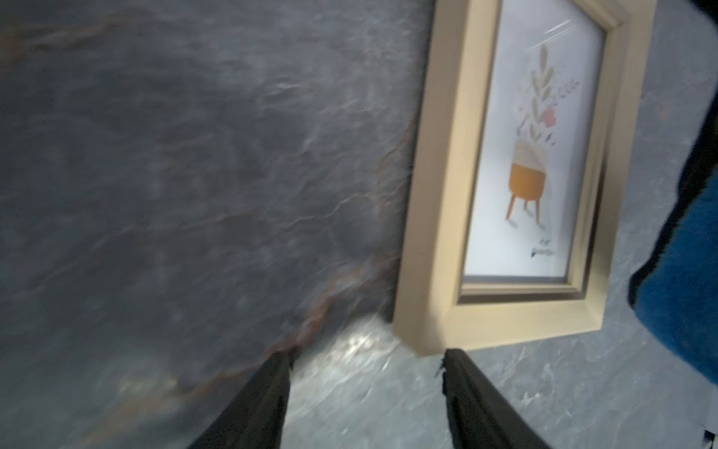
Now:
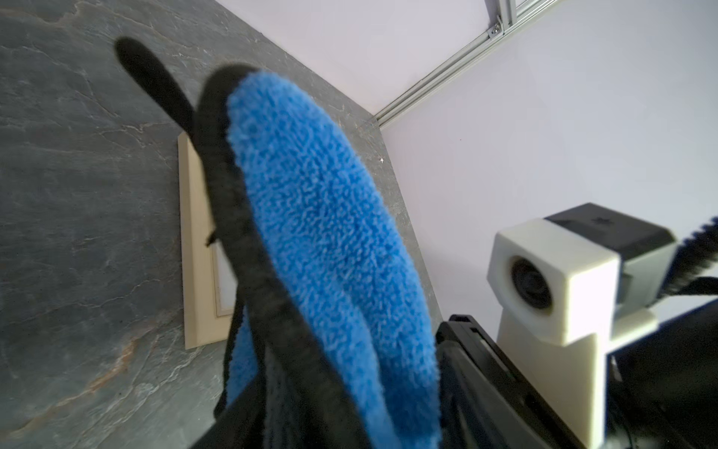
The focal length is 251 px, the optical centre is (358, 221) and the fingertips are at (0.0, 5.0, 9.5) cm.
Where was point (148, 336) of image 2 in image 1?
[347, 295]
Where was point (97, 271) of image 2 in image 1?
[290, 157]
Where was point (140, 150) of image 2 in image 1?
out of view
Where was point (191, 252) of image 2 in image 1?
[443, 155]
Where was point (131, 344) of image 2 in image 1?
[323, 302]
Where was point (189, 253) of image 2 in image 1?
[434, 158]
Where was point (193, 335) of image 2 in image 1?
[417, 316]
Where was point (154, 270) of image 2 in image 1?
[370, 177]
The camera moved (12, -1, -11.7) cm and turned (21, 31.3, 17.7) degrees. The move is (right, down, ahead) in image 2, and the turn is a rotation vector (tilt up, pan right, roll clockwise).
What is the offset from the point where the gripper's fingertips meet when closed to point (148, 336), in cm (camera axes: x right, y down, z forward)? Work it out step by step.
In image 1: (347, 295)
Lens distortion: small
Corrected for the turn = (347, 295) rotated by (-21, -31.3, -17.7) degrees = (224, 469)
Shift in y = 469 − 336 = 133 px
Pixels from centre = 469 − 221 = 248 px
Depth = (focal length × move down − pixels from centre × move ahead) / shift = (251 × (-1) − 248 × (-11.7)) / 133 = (-251 − (-2901.6)) / 133 = 2650.6 / 133 = 19.9 cm
Right of the camera ≈ -16.7 cm
Down from the camera ≈ 8.6 cm
Offset = (right, down, depth) − fingertips = (-16.7, 8.6, 19.9) − (0.0, 5.0, 9.5) = (-16.7, 3.6, 10.4) cm
Between the fingers? no
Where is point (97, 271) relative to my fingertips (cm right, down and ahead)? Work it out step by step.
In image 1: (290, 157)
Lens distortion: small, but non-square pixels can throw off triangulation
Estimated depth ≈ 18.3 cm
Right of the camera ≈ -19.1 cm
Down from the camera ≈ 3.4 cm
Offset = (right, down, depth) − fingertips = (-19.1, 3.4, 18.3) − (0.0, 5.0, 9.5) = (-19.1, -1.6, 8.8) cm
Between the fingers? no
